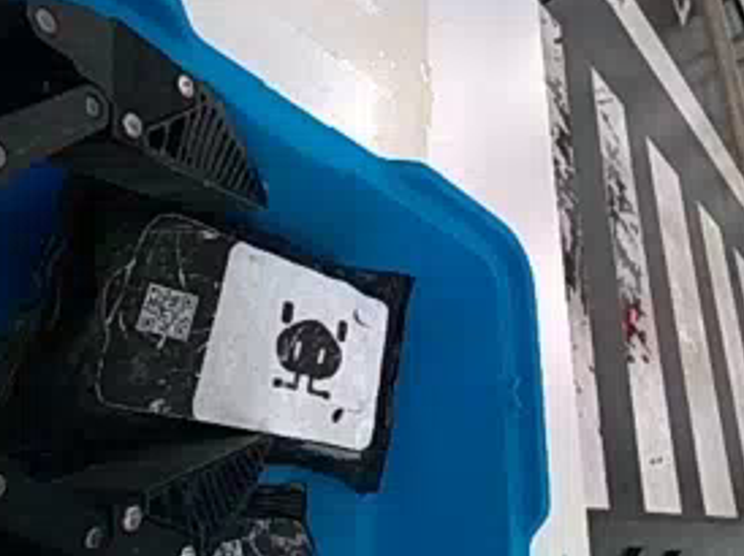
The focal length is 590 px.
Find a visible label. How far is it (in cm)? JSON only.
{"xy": [291, 367], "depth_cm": 19.1}
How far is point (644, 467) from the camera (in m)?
2.341
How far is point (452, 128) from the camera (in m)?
0.383
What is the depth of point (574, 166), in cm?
254.5
